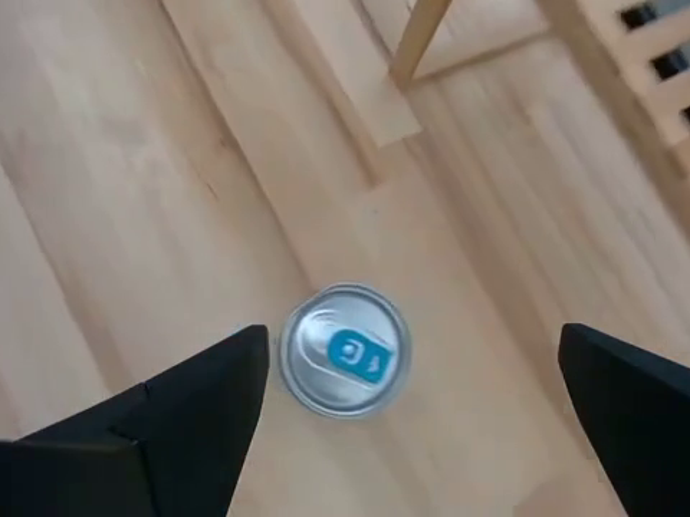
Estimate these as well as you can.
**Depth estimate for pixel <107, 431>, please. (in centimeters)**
6.1 centimeters

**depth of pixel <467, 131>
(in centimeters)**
37.4 centimeters

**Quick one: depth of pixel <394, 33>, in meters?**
0.384 meters

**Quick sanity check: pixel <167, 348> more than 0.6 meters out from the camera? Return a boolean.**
false

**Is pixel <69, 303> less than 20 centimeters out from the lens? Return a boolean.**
false

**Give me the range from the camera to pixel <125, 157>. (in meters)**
0.321 meters

